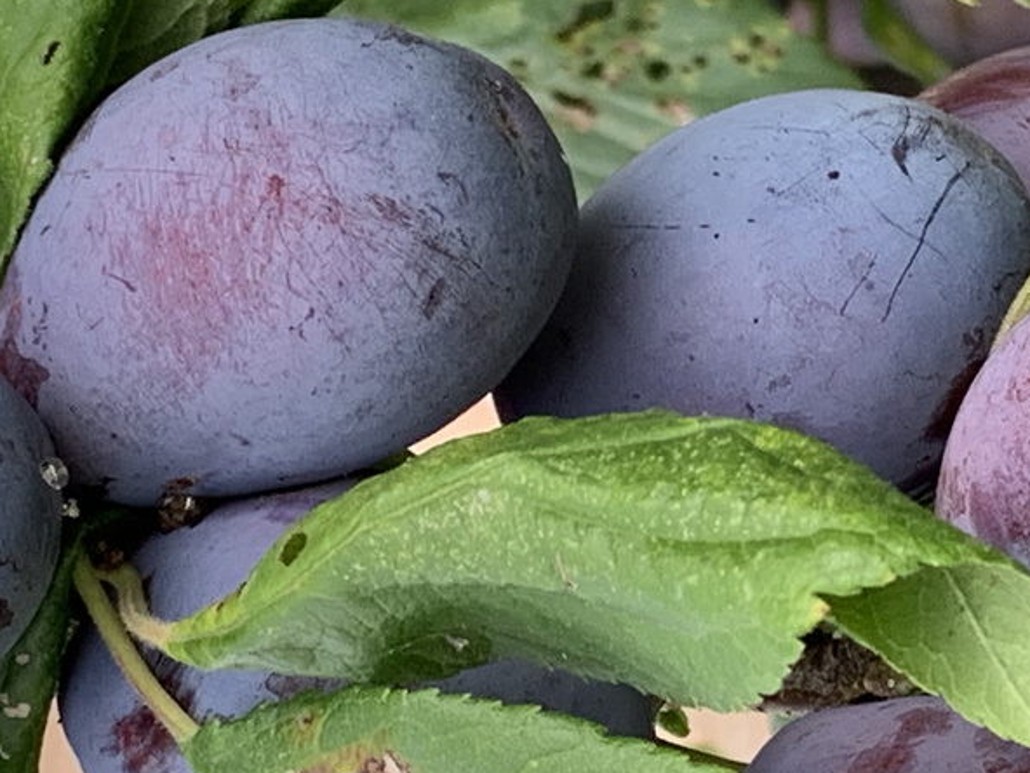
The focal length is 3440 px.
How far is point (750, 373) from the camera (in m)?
0.284
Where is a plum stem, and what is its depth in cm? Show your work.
Position in the image: (129, 652)
Edges: (75, 554), (187, 744)
Size in the image = √((187 − 75)² + (744 − 554)²) = 221 px
Real size ≈ 1.8 cm
Distance from the camera = focal length × real size ÷ size in the image = 3440 × 1.8 ÷ 221 = 28.0 cm
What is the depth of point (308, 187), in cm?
27.0
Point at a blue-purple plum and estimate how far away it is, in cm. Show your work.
Position in the image: (280, 260)
Edges: (18, 389), (552, 133)
Size in the image = √((552 − 18)² + (389 − 133)²) = 592 px
Real size ≈ 4.7 cm
Distance from the camera = focal length × real size ÷ size in the image = 3440 × 4.7 ÷ 592 = 27.3 cm
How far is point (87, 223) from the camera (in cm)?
27.7
